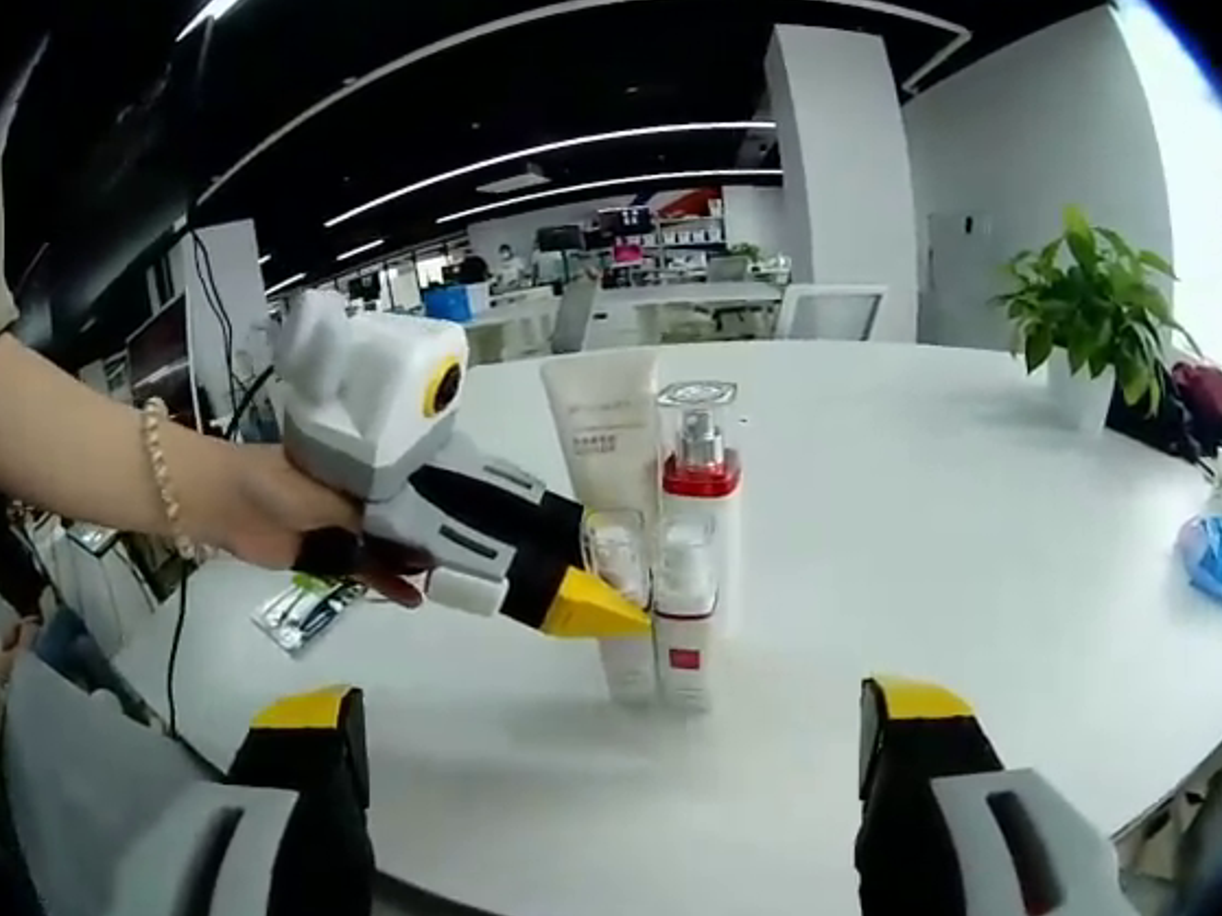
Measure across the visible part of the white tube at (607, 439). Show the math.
Real size: about 5.0 cm
Opposite edges: (560, 440), (656, 438)
Apparent size = sqrt((656 - 560)^2 + (440 - 438)^2) = 96 px
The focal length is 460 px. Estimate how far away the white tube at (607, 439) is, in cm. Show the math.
Distance from the camera = focal length * real size / apparent size = 460 * 5.0 / 96 = 24.0 cm
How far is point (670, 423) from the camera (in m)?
0.224
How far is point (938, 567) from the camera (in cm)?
29.7
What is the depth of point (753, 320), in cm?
371.0
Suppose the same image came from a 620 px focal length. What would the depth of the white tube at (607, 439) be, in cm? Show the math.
Distance from the camera = focal length * real size / apparent size = 620 * 5.0 / 96 = 32.3 cm
